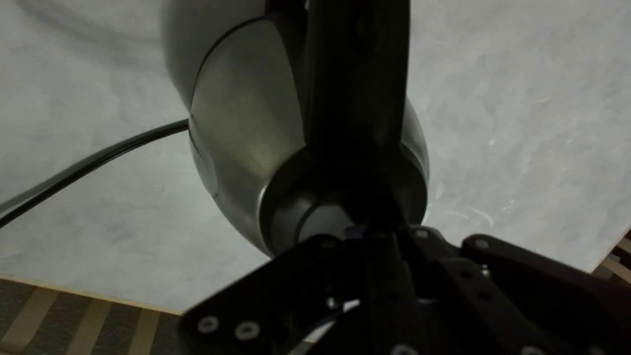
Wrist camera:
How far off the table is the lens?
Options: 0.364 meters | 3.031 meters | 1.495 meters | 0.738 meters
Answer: 0.364 meters
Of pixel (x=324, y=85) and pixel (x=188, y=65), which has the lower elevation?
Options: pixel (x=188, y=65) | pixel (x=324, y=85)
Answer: pixel (x=188, y=65)
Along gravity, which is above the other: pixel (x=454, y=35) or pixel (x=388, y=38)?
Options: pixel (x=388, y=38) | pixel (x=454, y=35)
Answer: pixel (x=388, y=38)
